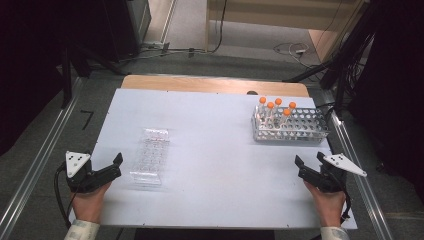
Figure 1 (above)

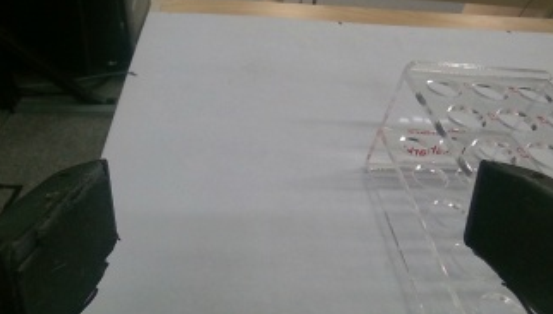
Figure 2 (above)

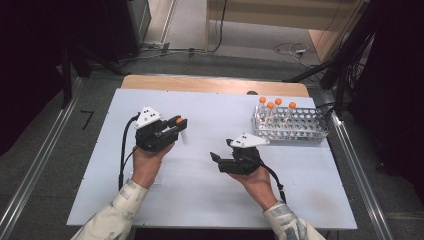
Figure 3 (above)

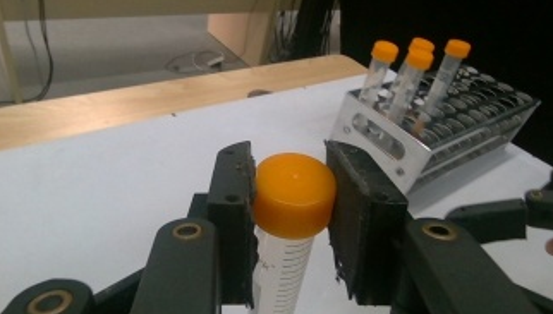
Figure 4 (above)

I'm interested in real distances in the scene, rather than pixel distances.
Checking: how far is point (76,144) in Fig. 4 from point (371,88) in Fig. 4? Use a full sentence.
The segment joining point (76,144) in Fig. 4 and point (371,88) in Fig. 4 has a length of 29 cm.

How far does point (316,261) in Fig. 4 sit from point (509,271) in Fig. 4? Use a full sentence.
The real-world distance between point (509,271) in Fig. 4 and point (316,261) in Fig. 4 is approximately 18 cm.

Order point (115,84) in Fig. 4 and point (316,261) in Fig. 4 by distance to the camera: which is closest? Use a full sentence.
Point (115,84) in Fig. 4 and point (316,261) in Fig. 4 differ in depth, and the closer of them is point (316,261) in Fig. 4.

